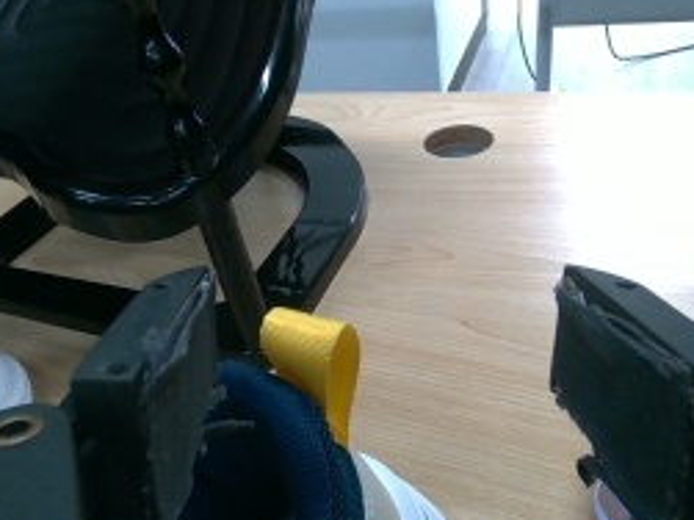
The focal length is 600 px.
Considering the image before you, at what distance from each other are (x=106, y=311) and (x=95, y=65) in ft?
0.423

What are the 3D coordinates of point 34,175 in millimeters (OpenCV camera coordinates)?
(-134, -36, 255)

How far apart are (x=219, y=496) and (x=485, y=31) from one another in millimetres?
2417

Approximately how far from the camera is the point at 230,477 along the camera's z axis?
165 mm

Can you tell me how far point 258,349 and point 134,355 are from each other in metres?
0.218

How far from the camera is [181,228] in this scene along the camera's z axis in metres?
0.237

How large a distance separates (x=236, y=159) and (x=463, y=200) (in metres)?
0.184

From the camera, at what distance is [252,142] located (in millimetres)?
238

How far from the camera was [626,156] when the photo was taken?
389 mm

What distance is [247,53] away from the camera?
0.842 feet

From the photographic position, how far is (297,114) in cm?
52.2

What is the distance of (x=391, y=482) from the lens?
7.22 inches

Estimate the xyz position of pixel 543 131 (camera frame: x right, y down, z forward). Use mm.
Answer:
(139, -91, 431)

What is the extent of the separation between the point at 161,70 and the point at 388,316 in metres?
0.162

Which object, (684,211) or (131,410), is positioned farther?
(684,211)

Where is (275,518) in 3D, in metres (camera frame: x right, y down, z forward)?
(-0.022, 0.078, 0.179)

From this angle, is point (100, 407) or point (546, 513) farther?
point (546, 513)

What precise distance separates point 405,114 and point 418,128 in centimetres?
3.0

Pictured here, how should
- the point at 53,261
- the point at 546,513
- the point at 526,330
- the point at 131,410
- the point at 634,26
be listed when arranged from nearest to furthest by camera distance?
the point at 131,410 < the point at 546,513 < the point at 526,330 < the point at 53,261 < the point at 634,26

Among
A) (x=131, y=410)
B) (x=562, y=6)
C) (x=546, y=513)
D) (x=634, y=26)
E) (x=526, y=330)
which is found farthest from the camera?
(x=634, y=26)

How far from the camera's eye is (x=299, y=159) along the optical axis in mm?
427

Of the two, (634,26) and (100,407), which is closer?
(100,407)

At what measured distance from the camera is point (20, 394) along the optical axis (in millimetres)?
272
